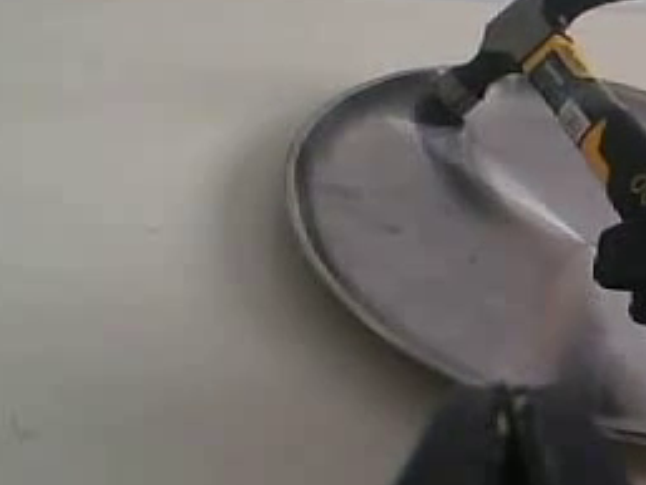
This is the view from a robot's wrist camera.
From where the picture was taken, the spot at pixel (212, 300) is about 0.455m away.
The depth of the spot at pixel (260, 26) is 0.640m.
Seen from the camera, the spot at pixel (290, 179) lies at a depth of 0.495m.
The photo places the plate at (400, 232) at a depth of 0.500m.
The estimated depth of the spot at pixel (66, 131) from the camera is 0.534m.
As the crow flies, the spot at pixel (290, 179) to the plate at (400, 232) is 0.049m.
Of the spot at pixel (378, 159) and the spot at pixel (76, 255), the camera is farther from the spot at pixel (378, 159).
